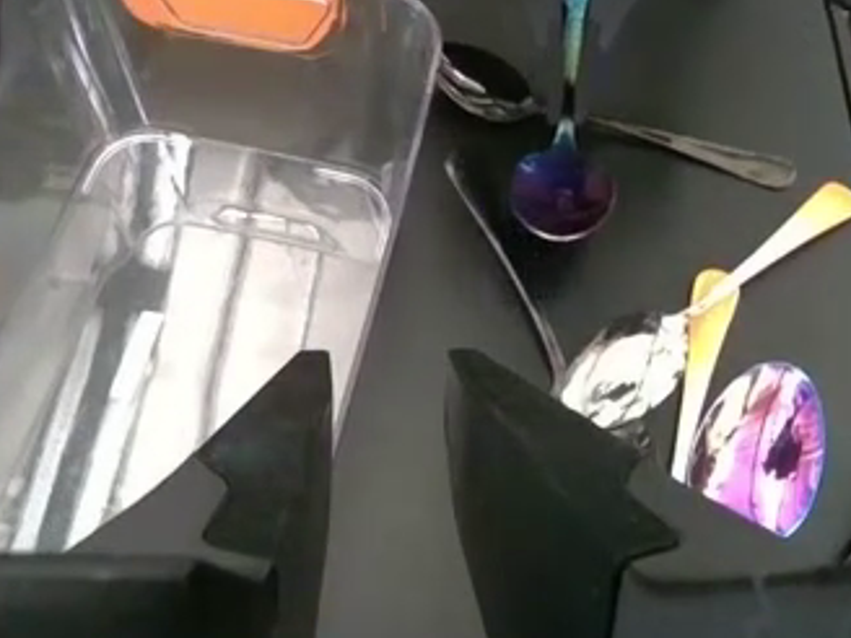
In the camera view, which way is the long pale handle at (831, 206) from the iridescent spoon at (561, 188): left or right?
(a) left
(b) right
b
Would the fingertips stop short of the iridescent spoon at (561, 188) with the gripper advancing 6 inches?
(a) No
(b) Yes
b
